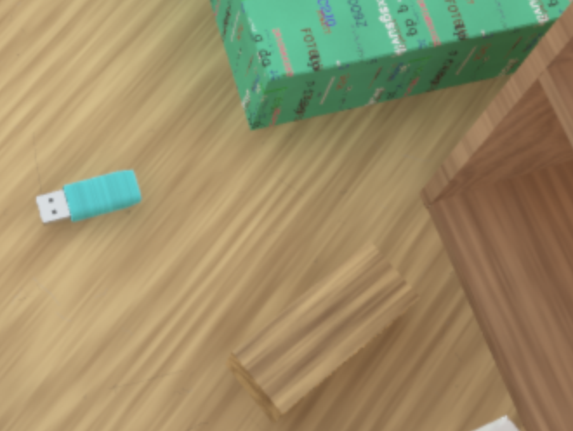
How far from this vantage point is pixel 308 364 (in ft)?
1.48

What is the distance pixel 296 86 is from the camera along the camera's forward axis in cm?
47.0

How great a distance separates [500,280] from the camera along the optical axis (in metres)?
0.49

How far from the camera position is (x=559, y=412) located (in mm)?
480

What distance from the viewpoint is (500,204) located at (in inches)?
19.88

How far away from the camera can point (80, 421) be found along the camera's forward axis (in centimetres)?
45.4
